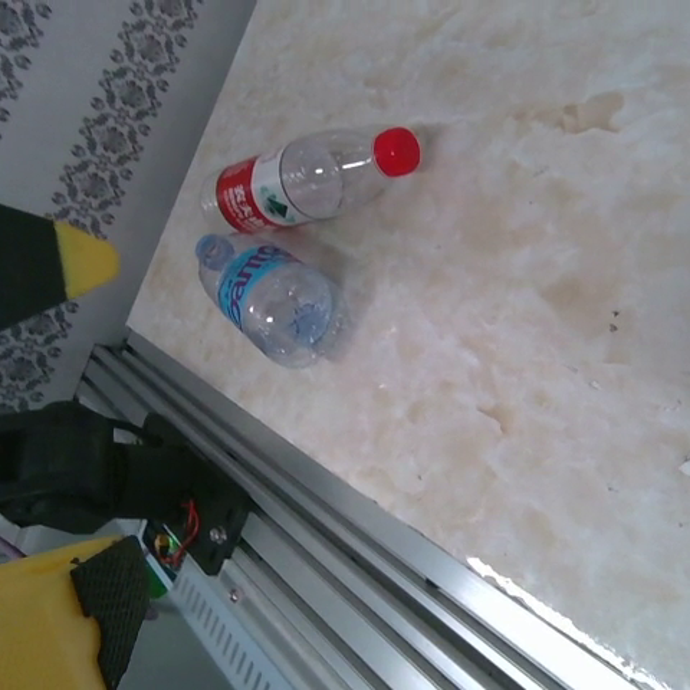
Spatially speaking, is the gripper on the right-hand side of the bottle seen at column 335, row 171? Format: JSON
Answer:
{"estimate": true}
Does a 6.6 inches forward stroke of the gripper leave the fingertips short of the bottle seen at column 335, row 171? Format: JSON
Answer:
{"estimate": true}
